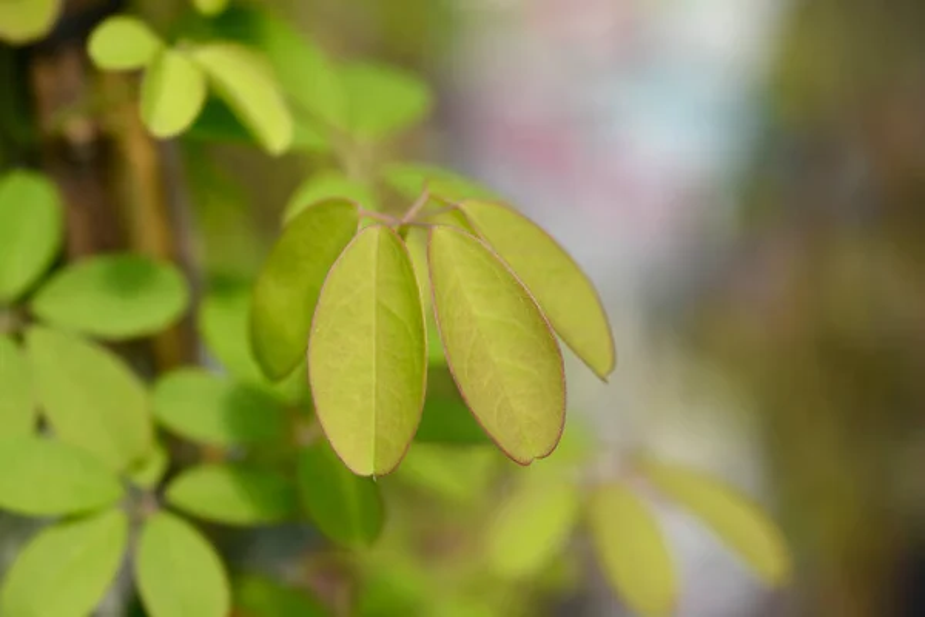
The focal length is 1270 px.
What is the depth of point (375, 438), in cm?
19.3
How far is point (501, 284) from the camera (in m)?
0.20
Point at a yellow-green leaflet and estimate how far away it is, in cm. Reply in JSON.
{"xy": [370, 352], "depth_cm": 19.5}
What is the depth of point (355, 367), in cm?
19.5
